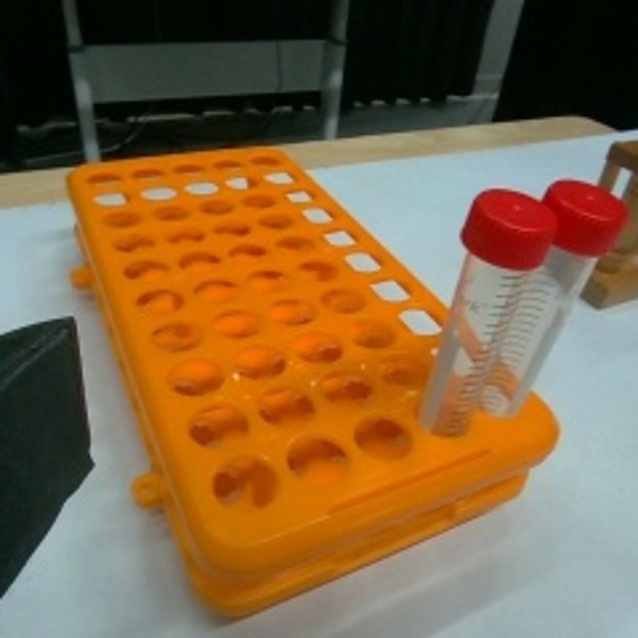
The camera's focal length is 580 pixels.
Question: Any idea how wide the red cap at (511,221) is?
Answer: 0.7 inches

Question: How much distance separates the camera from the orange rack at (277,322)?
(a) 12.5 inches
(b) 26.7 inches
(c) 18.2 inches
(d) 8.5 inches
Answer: (d) 8.5 inches

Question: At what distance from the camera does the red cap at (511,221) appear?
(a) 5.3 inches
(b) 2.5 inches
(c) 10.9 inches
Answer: (a) 5.3 inches

